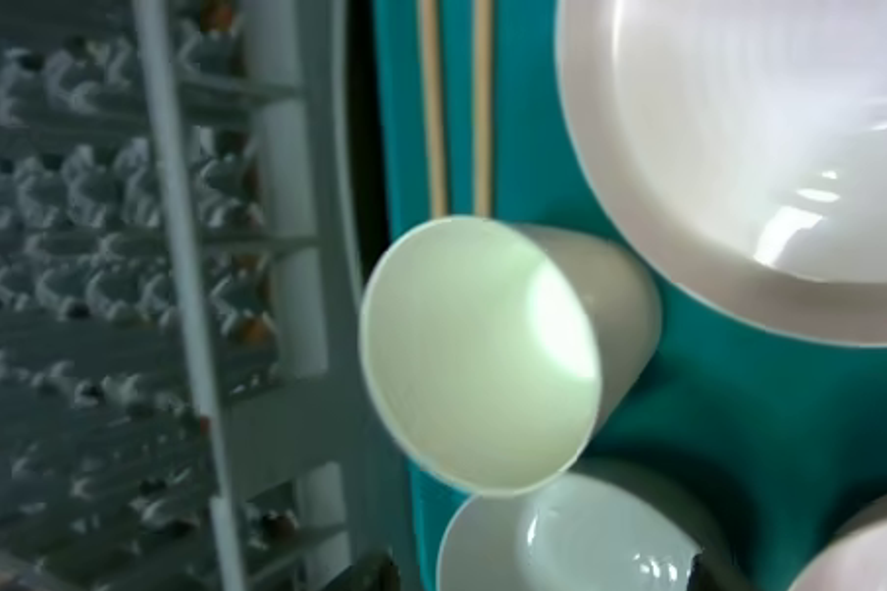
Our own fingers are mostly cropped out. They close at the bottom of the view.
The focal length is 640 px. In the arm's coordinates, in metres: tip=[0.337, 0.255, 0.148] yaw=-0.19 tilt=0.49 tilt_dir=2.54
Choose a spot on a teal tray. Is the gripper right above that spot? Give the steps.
Teal tray: pixel (791, 429)
Spot straight below the gripper: (728, 362)
Offset right in the picture ≈ 0.023 m
Offset up in the picture ≈ -0.021 m
Picture right, in the arm's axes = (cos(yaw), sin(yaw)) = (cos(-0.19), sin(-0.19)) = (0.982, -0.189)
Picture up, in the arm's axes = (-sin(yaw), cos(yaw)) = (0.189, 0.982)
Move = offset right × picture right + offset up × picture up = 0.023 × (0.982, -0.189) + (-0.021) × (0.189, 0.982) = (0.019, -0.025) m
Goal = tip + move = (0.337, 0.255) + (0.019, -0.025) = (0.356, 0.230) m
Length of the move = √(0.019² + (-0.025)²) = 0.031 m
Lined up (within 0.02 m)? 0.031 ≥ 0.02, so no
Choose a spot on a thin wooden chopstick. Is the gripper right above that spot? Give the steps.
Thin wooden chopstick: pixel (442, 199)
Spot straight below the gripper: (728, 362)
Offset right in the picture ≈ -0.119 m
Offset up in the picture ≈ 0.056 m
Picture right, in the arm's axes = (cos(yaw), sin(yaw)) = (cos(-0.19), sin(-0.19)) = (0.982, -0.189)
Picture up, in the arm's axes = (-sin(yaw), cos(yaw)) = (0.189, 0.982)
Move = offset right × picture right + offset up × picture up = -0.119 × (0.982, -0.189) + 0.056 × (0.189, 0.982) = (-0.106, 0.077) m
Goal = tip + move = (0.337, 0.255) + (-0.106, 0.077) = (0.231, 0.332) m
Length of the move = √((-0.106)² + 0.077²) = 0.131 m
Lined up (within 0.02 m)? 0.131 ≥ 0.02, so no
